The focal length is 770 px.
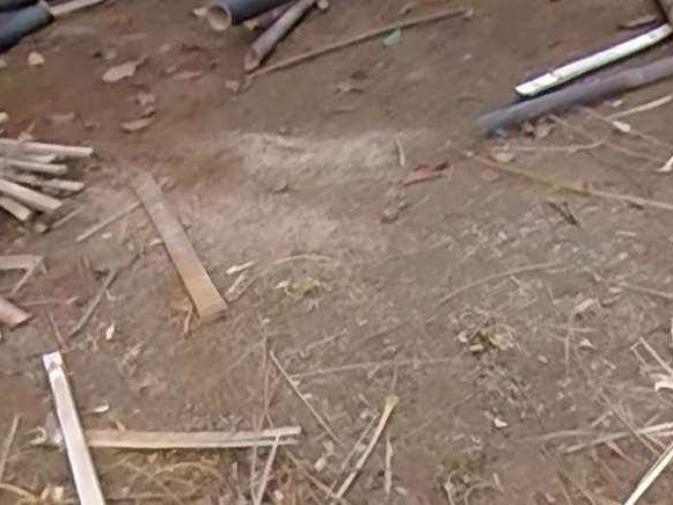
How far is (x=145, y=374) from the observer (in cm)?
108.0

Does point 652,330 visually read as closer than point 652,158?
Yes

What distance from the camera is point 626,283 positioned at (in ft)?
3.96

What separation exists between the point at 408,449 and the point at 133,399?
1.241 feet

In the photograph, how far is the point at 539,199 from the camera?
1.42 m

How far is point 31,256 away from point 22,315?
15.6cm

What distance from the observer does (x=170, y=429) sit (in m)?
0.99

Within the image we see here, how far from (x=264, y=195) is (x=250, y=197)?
27mm

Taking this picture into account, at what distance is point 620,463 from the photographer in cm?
91.7

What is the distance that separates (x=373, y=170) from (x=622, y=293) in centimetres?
55.8

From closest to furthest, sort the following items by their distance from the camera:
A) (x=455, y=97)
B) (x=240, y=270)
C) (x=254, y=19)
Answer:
(x=240, y=270), (x=455, y=97), (x=254, y=19)

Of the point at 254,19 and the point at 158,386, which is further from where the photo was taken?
the point at 254,19

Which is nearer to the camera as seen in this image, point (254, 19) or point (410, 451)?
point (410, 451)

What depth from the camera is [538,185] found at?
1463mm

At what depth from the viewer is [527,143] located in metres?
1.62

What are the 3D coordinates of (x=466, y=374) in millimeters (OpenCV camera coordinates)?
(176, 166, 1044)

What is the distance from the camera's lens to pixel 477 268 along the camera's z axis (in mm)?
1251

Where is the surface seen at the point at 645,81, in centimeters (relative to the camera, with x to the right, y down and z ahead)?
(71.6, -39.6, 179.6)

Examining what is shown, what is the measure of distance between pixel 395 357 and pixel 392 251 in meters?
0.27

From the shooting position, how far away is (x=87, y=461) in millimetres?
926

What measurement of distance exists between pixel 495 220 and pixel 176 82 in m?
1.04

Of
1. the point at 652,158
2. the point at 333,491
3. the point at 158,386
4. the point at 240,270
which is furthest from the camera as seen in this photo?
the point at 652,158

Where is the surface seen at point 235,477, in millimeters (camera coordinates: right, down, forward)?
(-120, 268, 910)
